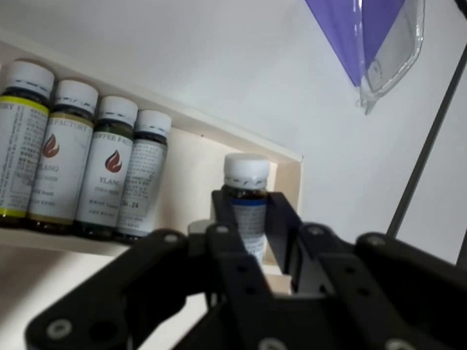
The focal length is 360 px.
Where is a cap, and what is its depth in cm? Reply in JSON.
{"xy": [29, 76], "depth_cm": 18.0}
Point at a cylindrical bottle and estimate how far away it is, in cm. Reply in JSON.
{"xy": [18, 128], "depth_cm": 17.2}
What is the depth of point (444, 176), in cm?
50.4
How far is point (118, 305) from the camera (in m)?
0.090
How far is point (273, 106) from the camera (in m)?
0.311
